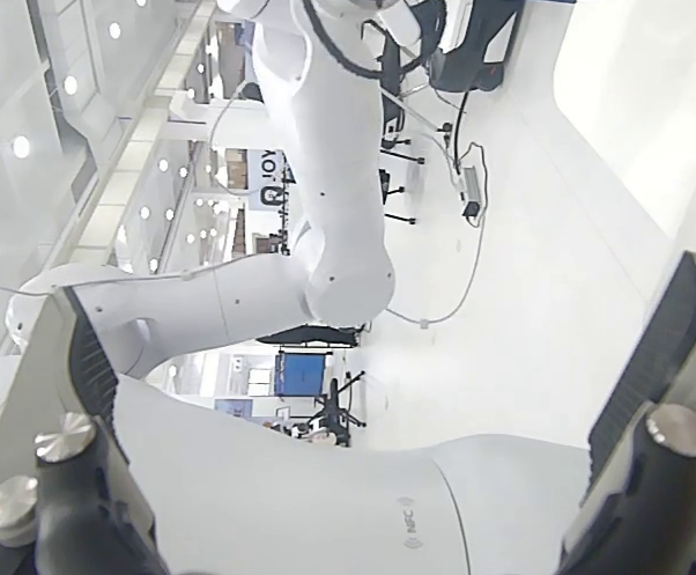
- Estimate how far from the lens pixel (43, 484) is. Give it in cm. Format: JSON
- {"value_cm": 8.0}
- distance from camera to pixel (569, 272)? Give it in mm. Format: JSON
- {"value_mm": 1867}
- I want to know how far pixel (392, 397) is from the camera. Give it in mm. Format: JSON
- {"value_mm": 3880}
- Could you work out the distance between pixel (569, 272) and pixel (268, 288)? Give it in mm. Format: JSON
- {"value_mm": 1595}
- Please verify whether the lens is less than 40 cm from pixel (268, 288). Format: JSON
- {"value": false}
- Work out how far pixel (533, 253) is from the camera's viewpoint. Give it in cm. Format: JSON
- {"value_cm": 210.5}
